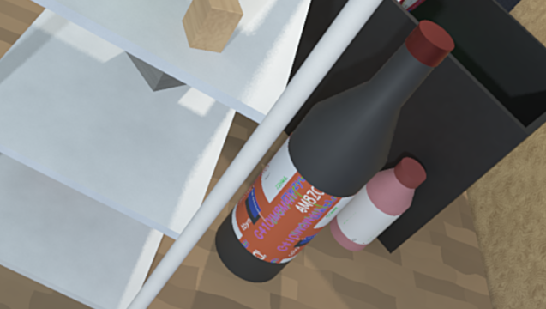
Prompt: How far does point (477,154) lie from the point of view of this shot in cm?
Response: 65.6

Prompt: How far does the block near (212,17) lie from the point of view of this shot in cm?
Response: 36.2

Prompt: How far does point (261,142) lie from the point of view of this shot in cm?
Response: 37.8

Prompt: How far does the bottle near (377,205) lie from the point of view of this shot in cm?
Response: 68.2

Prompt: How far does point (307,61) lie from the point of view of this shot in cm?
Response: 34.1

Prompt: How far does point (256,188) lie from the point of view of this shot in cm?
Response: 58.9

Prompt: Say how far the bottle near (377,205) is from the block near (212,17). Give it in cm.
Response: 37.3

